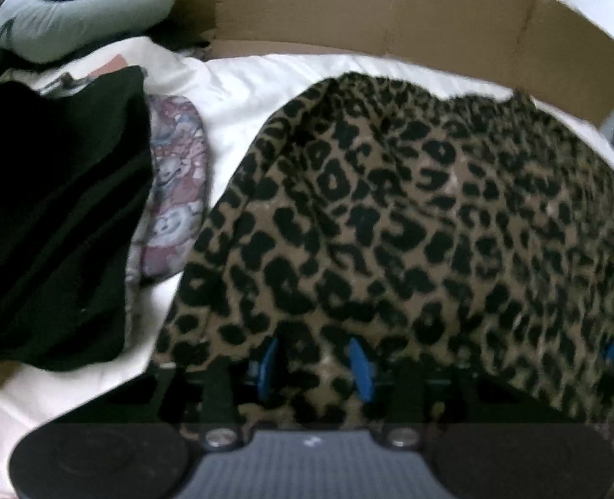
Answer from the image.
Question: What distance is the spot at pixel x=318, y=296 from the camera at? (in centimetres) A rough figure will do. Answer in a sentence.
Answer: Seen from the camera, the spot at pixel x=318, y=296 lies at a depth of 15 cm.

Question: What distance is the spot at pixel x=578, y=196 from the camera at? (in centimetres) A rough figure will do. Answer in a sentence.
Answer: Seen from the camera, the spot at pixel x=578, y=196 lies at a depth of 21 cm.

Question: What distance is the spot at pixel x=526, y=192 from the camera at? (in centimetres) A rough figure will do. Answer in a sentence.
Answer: Seen from the camera, the spot at pixel x=526, y=192 lies at a depth of 21 cm.

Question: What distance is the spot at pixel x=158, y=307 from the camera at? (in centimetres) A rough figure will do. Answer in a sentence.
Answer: Seen from the camera, the spot at pixel x=158, y=307 lies at a depth of 15 cm.

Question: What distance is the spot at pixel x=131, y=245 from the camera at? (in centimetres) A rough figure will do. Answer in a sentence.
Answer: Seen from the camera, the spot at pixel x=131, y=245 lies at a depth of 16 cm.

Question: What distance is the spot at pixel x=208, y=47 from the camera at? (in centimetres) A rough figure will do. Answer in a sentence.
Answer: Seen from the camera, the spot at pixel x=208, y=47 lies at a depth of 38 cm.

